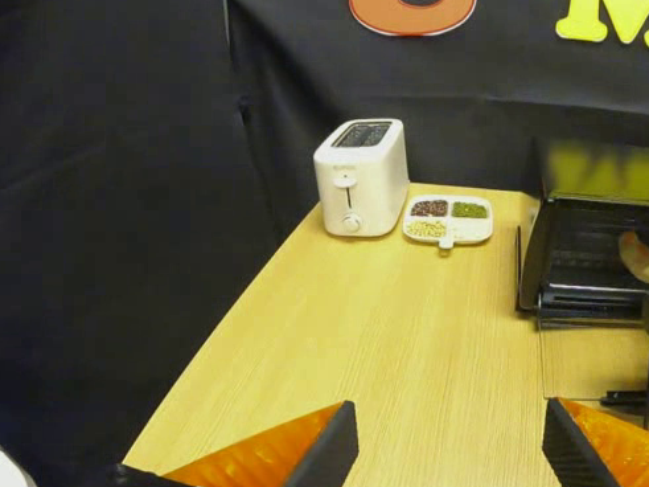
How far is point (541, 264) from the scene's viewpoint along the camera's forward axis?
42.3 centimetres

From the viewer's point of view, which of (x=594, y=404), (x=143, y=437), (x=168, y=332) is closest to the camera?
(x=594, y=404)

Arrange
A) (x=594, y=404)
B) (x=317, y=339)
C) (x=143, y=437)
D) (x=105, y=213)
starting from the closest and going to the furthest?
(x=594, y=404) → (x=143, y=437) → (x=317, y=339) → (x=105, y=213)

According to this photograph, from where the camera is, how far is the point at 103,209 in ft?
2.292

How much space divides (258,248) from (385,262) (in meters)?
0.479

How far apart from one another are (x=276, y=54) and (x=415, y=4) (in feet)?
1.015

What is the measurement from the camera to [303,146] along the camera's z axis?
93.1 cm

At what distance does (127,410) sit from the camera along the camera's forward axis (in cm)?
81.0

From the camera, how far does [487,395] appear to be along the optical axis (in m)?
0.391

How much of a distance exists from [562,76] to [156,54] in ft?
2.548

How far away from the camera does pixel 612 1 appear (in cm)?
53.3

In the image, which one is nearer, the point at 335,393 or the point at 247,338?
the point at 335,393

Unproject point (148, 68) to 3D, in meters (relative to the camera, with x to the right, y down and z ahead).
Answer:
(-0.352, -0.345, 0.672)

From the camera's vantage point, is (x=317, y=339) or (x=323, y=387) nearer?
(x=323, y=387)

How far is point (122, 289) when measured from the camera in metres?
0.771

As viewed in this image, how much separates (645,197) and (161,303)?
878 millimetres

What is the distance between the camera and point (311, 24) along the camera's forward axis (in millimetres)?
760

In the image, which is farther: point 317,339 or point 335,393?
point 317,339

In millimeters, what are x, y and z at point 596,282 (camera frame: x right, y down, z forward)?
(329, 58, 437)

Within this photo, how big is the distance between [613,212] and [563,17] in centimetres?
53.3

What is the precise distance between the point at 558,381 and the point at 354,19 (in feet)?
2.608

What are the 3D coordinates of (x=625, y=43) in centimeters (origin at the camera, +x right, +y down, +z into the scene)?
(53.7, -44.8, 56.4)

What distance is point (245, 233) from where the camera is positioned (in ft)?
3.241
